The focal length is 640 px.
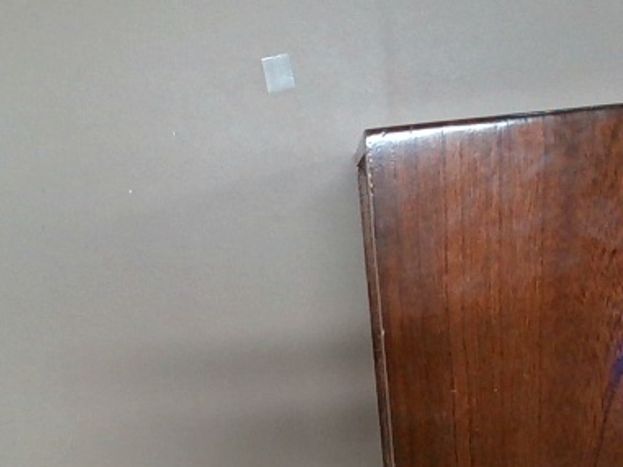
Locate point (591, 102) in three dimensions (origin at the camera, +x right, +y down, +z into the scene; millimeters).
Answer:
(239, -112, 552)

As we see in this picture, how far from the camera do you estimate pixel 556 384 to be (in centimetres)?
35.7

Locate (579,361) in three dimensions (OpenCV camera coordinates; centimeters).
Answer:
(15.2, 7.3, 35.6)

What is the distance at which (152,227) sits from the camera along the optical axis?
1.872ft

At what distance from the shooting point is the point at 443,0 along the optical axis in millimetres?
551

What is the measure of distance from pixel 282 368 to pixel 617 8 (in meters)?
0.423

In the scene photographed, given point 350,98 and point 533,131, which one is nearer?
point 533,131

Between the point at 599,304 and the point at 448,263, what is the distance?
0.088 m

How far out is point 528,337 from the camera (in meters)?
0.356

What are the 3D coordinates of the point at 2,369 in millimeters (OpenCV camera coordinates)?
(-291, 129, 583)

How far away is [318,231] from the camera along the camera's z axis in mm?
566

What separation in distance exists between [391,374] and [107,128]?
1.159 ft

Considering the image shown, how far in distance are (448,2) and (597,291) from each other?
305mm

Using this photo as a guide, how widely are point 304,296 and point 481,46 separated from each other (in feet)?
0.865

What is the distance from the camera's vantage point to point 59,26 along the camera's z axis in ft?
1.845

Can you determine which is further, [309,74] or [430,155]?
[309,74]

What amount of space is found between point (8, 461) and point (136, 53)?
402 millimetres

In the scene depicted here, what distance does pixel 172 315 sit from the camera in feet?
1.886

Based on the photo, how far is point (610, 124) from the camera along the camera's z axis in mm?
349

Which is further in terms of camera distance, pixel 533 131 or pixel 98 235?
pixel 98 235

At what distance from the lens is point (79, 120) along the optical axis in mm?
567
